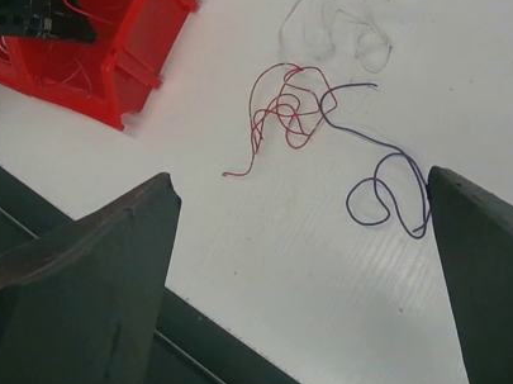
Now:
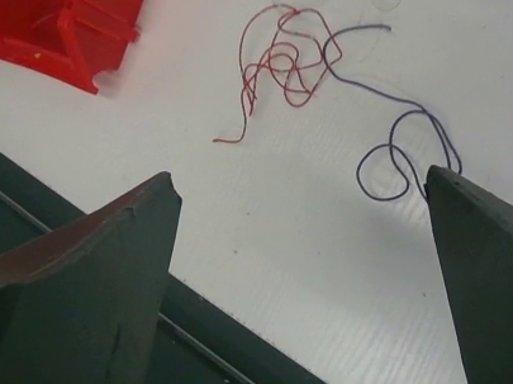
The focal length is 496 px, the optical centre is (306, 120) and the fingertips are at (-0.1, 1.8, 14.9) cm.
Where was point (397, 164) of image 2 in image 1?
[379, 197]
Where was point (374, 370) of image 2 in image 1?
[355, 380]
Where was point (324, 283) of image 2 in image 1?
[314, 301]
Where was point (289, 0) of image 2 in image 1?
[293, 60]
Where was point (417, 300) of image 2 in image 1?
[394, 316]
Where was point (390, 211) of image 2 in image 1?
[374, 236]
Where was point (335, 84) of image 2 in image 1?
[329, 130]
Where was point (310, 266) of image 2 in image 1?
[302, 286]
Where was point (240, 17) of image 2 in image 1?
[251, 71]
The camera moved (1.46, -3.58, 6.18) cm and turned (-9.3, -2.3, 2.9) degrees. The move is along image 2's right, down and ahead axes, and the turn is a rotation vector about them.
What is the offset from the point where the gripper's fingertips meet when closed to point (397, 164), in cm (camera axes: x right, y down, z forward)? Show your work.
In image 1: (379, 197)
Lens distortion: small
With the camera's turn undone = (379, 197) rotated by (9.3, 2.3, -2.9) degrees = (400, 112)
Disparity in y = 112 - 164 = -52 px
Pixels from centre = 112 - 120 = -8 px
Depth = (focal length · move down - pixels from centre · move ahead) / disparity = (496 · (-3.58) - (-8) · 6.18) / (-52) = (-1775.68 - (-49.44)) / (-52) = -1726.24 / (-52) = 33.2 cm
Right of the camera = (x - centre x) · depth / focal length = (397 - 306) · 33.2 / 496 = 6.1 cm
Down from the camera = (y - centre y) · depth / focal length = (164 - 120) · 33.2 / 496 = 2.9 cm
Offset = (right, down, depth) - fingertips = (6.1, 2.9, 33.2) - (-0.1, 1.8, 14.9) = (6.2, 1.1, 18.3) cm
Between the fingers? no
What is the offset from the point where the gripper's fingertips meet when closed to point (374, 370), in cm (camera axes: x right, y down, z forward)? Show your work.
In image 1: (355, 380)
Lens distortion: small
With the camera's turn undone = (355, 380) rotated by (9.3, 2.3, -2.9) degrees = (382, 283)
Disparity in y = 283 - 370 = -87 px
Pixels from centre = 283 - 120 = 163 px
Depth = (focal length · move down - pixels from centre · move ahead) / disparity = (496 · (-3.58) - 163 · 6.18) / (-87) = (-1775.68 - 1007.34) / (-87) = -2783.02 / (-87) = 32.0 cm
Right of the camera = (x - centre x) · depth / focal length = (374 - 306) · 32.0 / 496 = 4.4 cm
Down from the camera = (y - centre y) · depth / focal length = (370 - 120) · 32.0 / 496 = 16.1 cm
Offset = (right, down, depth) - fingertips = (4.4, 16.1, 32.0) - (-0.1, 1.8, 14.9) = (4.5, 14.3, 17.1) cm
Between the fingers? no
